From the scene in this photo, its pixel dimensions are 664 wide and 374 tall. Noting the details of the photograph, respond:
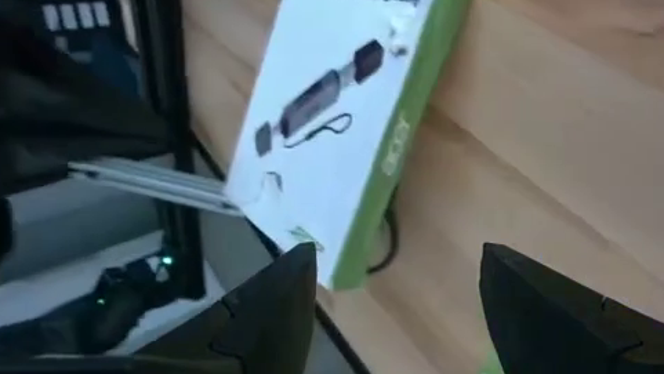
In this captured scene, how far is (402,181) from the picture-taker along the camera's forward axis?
0.656ft

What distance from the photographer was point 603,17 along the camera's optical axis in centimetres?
11.1

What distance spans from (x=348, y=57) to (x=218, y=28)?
19.1 centimetres

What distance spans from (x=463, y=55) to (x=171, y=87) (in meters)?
0.33

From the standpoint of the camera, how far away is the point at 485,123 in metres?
0.15

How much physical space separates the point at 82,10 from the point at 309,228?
1.57 meters

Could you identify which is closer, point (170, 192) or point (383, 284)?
point (383, 284)

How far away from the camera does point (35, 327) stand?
51.3cm

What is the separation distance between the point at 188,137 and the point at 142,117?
0.866 feet

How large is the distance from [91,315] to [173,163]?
239mm

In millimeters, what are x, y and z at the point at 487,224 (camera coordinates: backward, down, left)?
(-165, 14, -59)

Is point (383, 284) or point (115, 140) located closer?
point (115, 140)

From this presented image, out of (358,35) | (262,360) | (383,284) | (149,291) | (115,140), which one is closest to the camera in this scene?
(262,360)

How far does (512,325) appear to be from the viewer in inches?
3.39

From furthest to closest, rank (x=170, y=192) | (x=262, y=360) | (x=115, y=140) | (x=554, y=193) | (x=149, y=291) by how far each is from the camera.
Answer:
(x=149, y=291) > (x=170, y=192) > (x=115, y=140) > (x=554, y=193) > (x=262, y=360)

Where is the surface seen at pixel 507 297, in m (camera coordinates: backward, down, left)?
(-0.088, 0.022, -0.035)

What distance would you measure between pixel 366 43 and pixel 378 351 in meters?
0.18

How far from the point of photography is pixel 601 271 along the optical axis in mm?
132

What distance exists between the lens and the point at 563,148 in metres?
0.13

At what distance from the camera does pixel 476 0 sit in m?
0.14

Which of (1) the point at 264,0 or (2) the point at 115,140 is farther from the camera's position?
(1) the point at 264,0

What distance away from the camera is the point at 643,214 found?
0.12m

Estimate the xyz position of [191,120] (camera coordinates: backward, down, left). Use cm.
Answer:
(-44.2, -6.3, 13.4)
